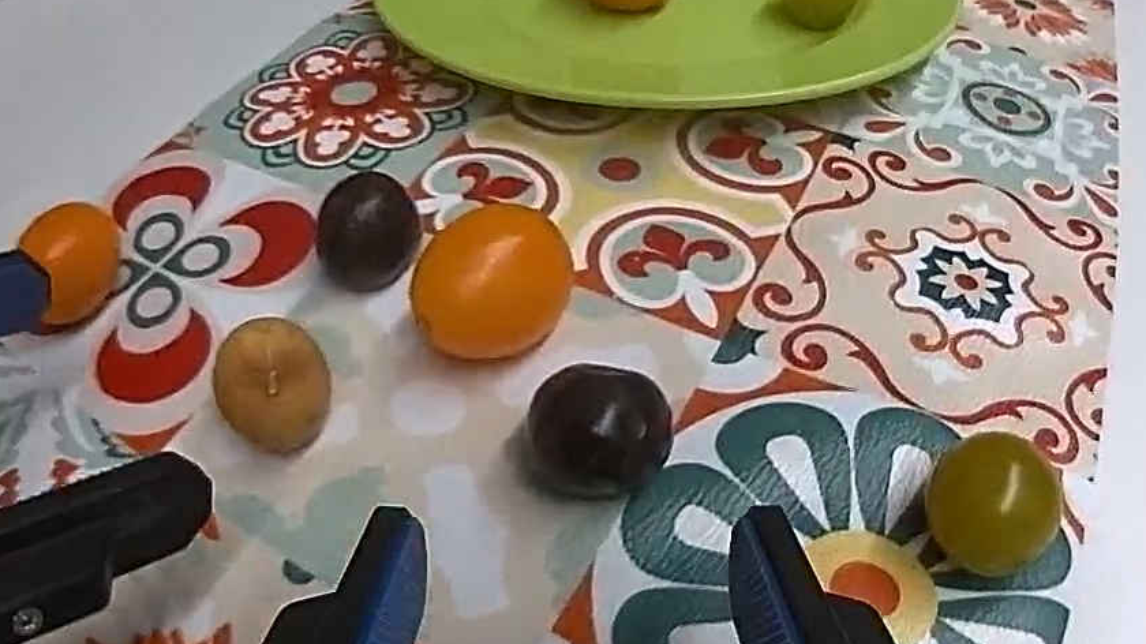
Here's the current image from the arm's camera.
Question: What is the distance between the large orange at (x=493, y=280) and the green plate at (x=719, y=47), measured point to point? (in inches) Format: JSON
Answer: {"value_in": 5.5}

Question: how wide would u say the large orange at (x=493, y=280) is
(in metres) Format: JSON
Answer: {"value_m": 0.035}

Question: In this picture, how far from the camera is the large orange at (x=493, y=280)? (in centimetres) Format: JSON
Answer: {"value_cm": 17.5}

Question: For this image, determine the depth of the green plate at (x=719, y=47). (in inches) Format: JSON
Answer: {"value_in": 10.6}

